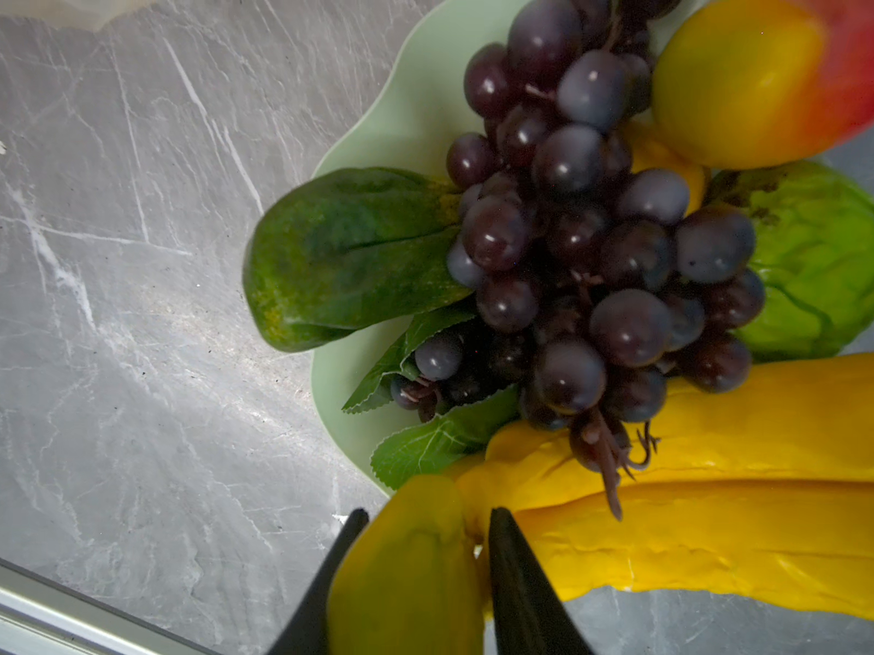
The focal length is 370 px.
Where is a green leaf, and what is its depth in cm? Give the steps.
Location: (421, 448)
Edge pixels: (439, 416), (457, 459)
Size in the image = sqrt((457 - 439)^2 + (459 - 416)^2) = 47 px
Physical size: about 1.6 cm
Depth = focal length * physical size / size in the image = 370 * 1.6 / 47 = 12.6 cm
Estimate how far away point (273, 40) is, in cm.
17.3
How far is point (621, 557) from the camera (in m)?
0.121
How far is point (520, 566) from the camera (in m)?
0.072
